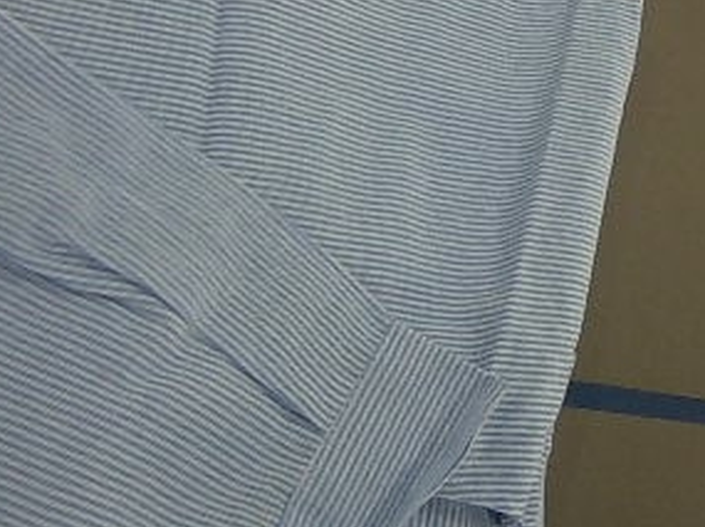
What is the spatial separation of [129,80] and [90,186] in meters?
0.038

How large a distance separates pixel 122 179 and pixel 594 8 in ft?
0.675

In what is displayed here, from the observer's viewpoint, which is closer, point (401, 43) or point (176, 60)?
point (176, 60)

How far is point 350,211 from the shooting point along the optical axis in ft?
1.256

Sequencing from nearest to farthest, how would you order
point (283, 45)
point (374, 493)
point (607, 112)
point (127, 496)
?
1. point (127, 496)
2. point (374, 493)
3. point (283, 45)
4. point (607, 112)

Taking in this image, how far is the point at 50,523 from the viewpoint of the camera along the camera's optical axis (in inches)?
12.30

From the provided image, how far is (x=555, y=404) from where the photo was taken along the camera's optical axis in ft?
1.282

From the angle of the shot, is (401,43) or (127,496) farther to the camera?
(401,43)

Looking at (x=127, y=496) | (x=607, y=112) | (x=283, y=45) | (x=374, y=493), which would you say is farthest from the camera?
(x=607, y=112)

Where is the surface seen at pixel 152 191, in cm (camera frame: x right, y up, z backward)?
(-5.9, 2.2, -34.9)

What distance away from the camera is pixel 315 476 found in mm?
349

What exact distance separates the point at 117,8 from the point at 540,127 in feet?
0.518

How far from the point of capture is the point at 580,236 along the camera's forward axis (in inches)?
16.35

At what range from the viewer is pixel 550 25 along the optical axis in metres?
0.440

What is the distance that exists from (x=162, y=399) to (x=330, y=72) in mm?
126

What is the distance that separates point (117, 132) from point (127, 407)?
3.19 inches

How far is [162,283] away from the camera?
0.339 metres

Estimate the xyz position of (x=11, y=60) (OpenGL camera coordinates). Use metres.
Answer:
(-0.097, 0.058, -0.340)

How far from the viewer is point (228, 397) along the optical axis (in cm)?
34.3

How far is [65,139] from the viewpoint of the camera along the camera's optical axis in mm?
340

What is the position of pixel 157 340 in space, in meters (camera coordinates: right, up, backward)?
(-0.055, -0.021, -0.336)

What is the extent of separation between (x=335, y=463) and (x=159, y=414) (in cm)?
5.6

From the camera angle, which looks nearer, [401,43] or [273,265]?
[273,265]
